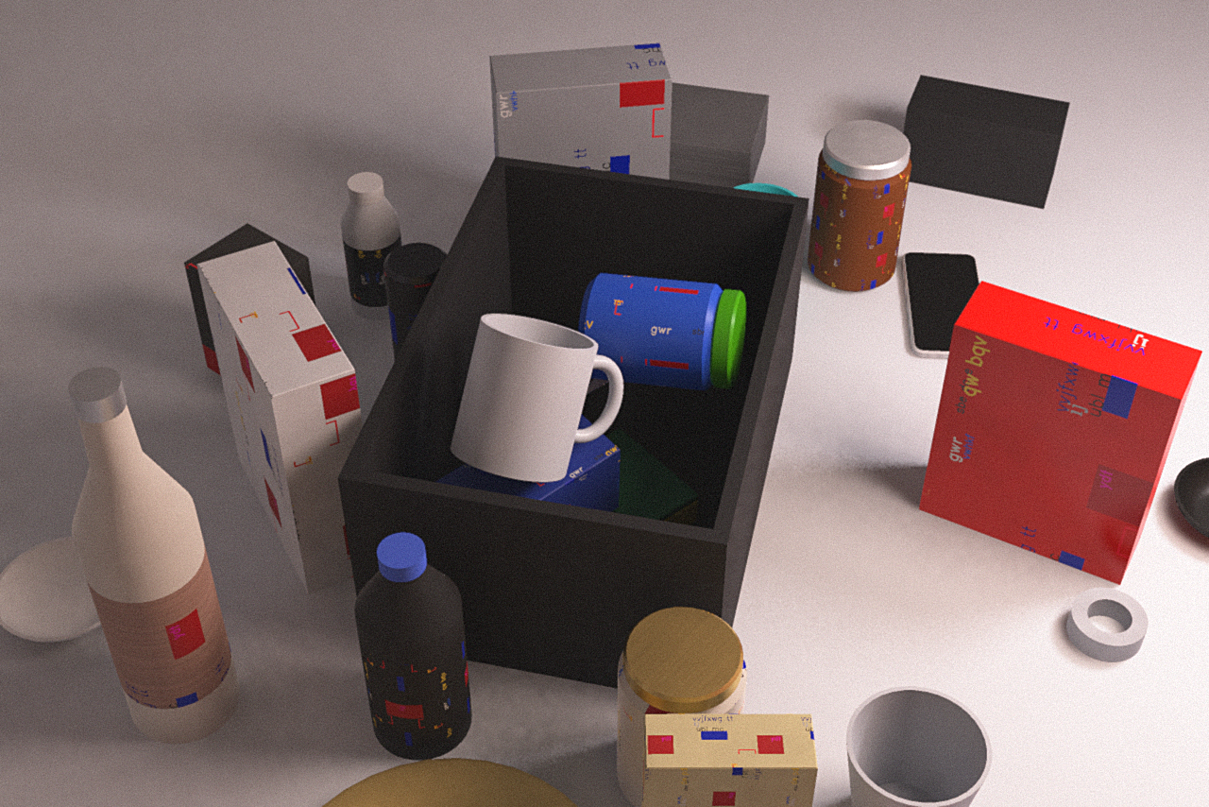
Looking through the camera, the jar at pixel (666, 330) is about 116.1 centimeters away.
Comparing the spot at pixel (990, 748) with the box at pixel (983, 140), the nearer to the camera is the spot at pixel (990, 748).
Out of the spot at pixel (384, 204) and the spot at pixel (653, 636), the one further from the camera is the spot at pixel (384, 204).
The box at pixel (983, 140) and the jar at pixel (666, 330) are 53.7 centimeters apart.
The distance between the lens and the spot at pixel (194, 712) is 110.5 centimeters.
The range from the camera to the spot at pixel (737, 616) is 120.5 centimeters.
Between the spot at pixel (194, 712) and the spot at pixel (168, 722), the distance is 1.9 centimeters.
